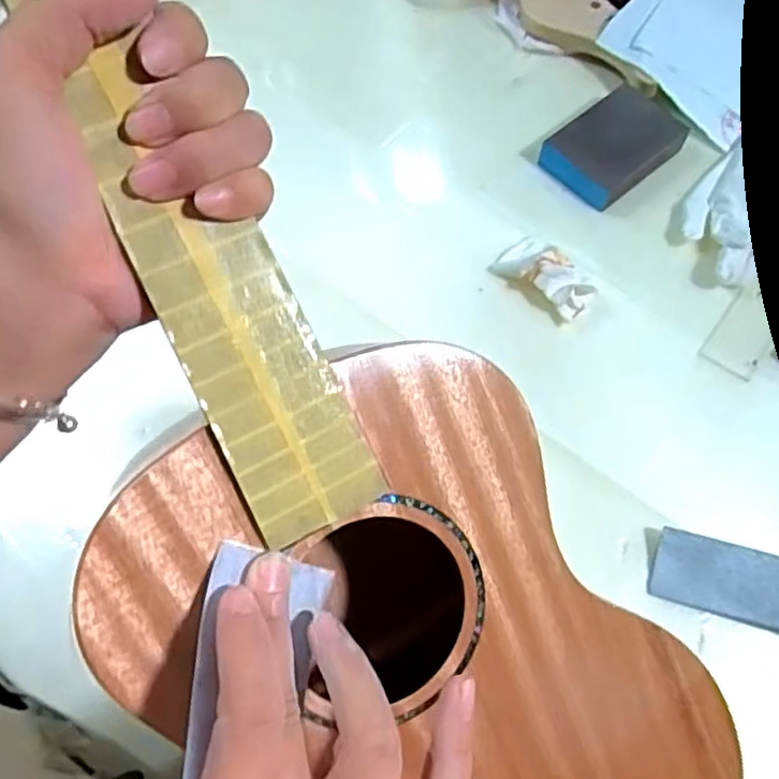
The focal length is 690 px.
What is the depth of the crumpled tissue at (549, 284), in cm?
50.1
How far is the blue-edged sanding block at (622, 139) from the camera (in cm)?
55.2
